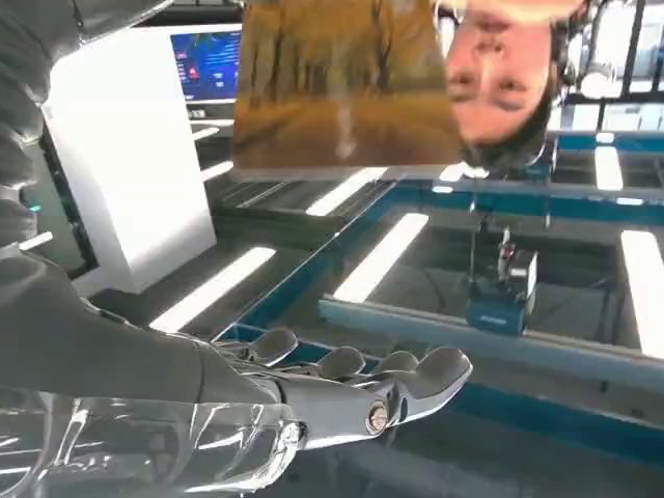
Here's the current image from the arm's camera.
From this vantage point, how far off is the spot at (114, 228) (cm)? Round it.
~318 centimeters

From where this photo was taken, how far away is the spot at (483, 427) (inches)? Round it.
~82 inches

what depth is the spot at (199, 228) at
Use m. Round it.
~3.83 meters

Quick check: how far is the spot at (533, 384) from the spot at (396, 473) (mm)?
~800 millimeters

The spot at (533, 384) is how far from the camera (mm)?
~2167 millimeters

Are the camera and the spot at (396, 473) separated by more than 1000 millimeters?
yes

